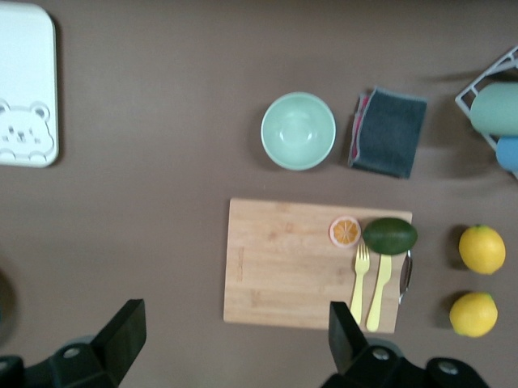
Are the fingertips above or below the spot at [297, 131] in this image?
The fingertips appear below the spot at [297, 131] in the image.

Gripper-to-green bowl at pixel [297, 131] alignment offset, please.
Translate 0.077 meters right and 0.125 meters up.

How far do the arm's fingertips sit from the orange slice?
0.429 meters.

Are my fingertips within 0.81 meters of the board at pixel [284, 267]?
yes

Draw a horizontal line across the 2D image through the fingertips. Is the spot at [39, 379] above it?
No.

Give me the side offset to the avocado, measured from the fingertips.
0.223 meters right, more or less.

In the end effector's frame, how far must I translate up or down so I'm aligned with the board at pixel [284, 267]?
You'd move 0.120 meters down.

